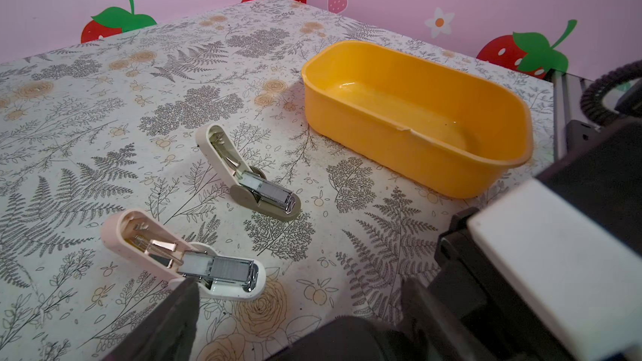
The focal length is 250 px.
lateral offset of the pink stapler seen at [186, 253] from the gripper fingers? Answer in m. 0.083 to the left
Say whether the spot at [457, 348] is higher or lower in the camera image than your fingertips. lower
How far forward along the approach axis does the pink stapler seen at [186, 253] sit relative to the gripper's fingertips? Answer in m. 0.072
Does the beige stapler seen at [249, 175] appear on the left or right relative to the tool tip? left
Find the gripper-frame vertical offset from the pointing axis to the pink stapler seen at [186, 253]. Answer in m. 0.061 down
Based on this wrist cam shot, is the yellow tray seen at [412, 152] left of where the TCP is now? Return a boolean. false
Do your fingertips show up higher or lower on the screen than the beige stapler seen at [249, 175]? lower
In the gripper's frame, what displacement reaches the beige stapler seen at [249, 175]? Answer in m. 0.048 to the left / 0.043 down / 0.141 forward
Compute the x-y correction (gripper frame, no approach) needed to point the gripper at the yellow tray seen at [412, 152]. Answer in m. 0.112 to the right / 0.029 down
